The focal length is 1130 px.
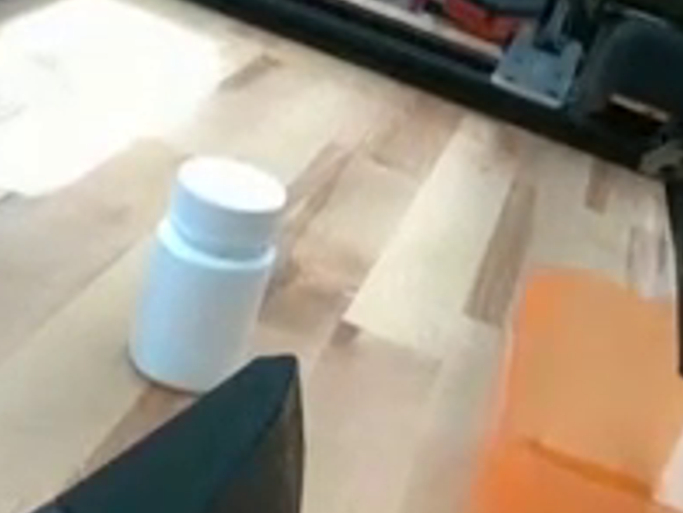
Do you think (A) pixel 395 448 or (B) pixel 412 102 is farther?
(B) pixel 412 102

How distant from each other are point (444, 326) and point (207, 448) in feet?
1.336

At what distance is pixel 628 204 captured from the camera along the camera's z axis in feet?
2.243

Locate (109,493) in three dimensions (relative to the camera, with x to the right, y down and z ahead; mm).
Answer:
(-15, 16, 78)

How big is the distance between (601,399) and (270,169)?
0.764 feet

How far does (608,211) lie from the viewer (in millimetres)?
668

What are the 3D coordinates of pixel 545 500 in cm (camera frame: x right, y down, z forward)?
(5.4, 6.3, 29.4)

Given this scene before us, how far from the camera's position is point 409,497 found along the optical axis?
38.0 cm

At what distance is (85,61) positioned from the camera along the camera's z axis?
0.629 meters

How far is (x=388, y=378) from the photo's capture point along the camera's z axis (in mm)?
439

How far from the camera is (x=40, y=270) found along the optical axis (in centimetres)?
43.5

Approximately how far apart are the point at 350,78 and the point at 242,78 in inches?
3.44

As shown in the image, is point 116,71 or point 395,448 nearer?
point 395,448

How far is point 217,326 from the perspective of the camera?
38.0 cm

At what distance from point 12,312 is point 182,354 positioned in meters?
0.067

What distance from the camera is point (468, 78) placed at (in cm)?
76.4

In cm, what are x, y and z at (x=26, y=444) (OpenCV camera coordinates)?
(-9.3, 5.6, 34.6)

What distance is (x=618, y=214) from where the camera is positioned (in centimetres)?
66.6

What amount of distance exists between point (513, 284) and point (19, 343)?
248 mm

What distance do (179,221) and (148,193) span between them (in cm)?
15.7
